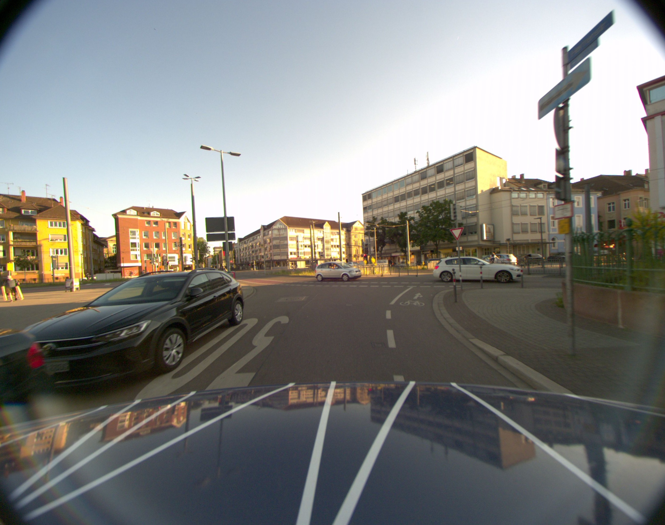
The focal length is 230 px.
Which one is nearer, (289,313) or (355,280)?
(289,313)

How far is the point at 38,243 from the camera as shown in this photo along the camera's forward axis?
173ft

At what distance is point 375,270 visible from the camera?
2249cm

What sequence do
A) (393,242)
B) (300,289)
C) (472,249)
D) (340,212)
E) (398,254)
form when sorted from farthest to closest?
(393,242) → (398,254) → (472,249) → (340,212) → (300,289)

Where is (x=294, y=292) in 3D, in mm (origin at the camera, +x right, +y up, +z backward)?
(-2254, -1572, -13313)

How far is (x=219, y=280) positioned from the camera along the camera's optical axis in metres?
5.77

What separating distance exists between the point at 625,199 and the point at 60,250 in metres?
126

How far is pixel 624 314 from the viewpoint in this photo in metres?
3.90

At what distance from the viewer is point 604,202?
4916 cm

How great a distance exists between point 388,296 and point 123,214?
259ft

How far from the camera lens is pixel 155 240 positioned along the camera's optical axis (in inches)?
2631

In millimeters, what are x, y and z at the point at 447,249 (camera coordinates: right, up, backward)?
(20502, 2780, -42145)

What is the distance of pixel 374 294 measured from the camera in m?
10.6

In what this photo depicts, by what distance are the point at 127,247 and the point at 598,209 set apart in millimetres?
112793

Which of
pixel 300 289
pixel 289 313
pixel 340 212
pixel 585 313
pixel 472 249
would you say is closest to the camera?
pixel 585 313

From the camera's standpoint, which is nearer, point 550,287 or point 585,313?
point 585,313

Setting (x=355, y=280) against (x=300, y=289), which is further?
(x=355, y=280)

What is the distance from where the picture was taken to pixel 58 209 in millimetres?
55807

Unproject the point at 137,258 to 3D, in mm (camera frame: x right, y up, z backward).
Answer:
(-55778, 2007, -66405)

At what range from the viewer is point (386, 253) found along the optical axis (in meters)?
54.8

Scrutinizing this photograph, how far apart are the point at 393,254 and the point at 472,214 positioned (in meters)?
17.6

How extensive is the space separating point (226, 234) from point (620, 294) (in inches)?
625

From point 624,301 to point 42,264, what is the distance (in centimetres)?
8615
